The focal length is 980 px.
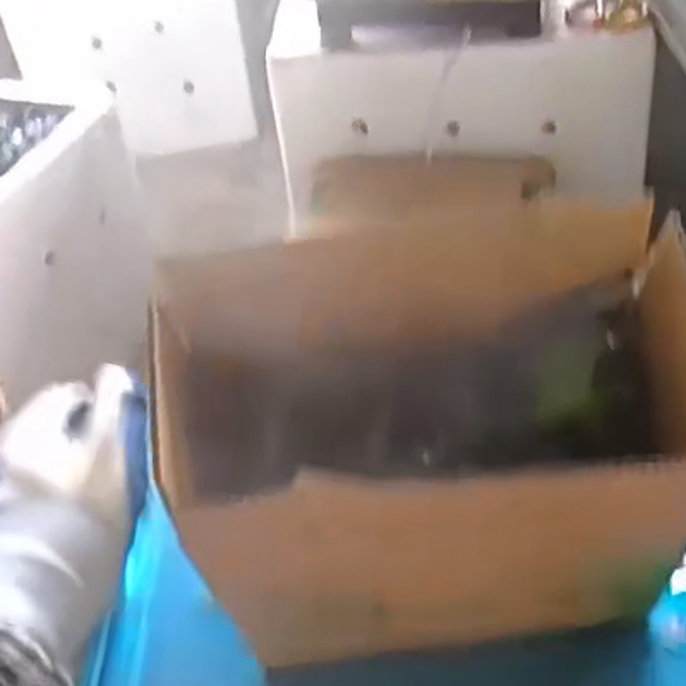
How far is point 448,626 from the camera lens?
1.315 ft

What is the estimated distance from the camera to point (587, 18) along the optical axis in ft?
4.260

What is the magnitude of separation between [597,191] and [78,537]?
1.149m

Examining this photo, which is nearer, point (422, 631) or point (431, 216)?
point (422, 631)

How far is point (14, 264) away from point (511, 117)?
66.1 centimetres

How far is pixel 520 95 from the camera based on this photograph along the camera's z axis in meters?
1.308

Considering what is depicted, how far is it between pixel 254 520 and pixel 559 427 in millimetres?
131

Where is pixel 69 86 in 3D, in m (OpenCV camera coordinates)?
(-0.456, -0.429, 1.717)

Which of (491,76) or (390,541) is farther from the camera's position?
(491,76)

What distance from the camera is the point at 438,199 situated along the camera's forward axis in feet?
4.464

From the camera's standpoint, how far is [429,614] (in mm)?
388

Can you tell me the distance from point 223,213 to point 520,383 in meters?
1.413

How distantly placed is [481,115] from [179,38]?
65.4cm

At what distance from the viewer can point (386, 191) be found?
1.342 metres

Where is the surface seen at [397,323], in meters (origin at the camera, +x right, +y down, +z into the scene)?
(0.022, -0.008, 0.401)

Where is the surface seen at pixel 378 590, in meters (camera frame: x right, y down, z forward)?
(0.013, 0.094, 0.368)

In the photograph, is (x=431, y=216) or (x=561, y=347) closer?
(x=561, y=347)

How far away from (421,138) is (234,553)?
106.2cm

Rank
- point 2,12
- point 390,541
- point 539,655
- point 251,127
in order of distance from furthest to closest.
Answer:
point 251,127
point 2,12
point 539,655
point 390,541

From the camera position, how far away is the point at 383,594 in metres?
0.371

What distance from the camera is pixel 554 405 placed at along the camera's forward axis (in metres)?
0.378

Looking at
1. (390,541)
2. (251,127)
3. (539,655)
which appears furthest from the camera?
(251,127)

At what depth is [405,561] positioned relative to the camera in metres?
0.355
